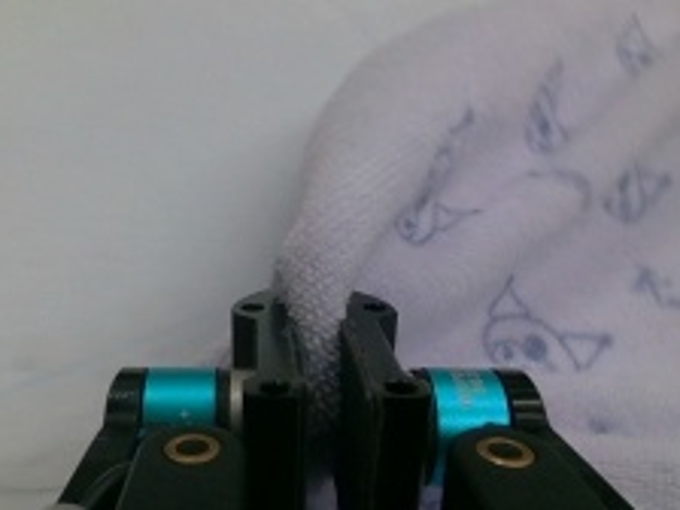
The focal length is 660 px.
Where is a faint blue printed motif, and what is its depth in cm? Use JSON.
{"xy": [526, 344], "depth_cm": 13.4}
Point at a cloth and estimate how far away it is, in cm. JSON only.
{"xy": [648, 247], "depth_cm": 15.8}
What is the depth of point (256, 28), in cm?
20.0
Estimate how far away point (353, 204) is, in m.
0.112
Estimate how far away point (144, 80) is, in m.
0.184
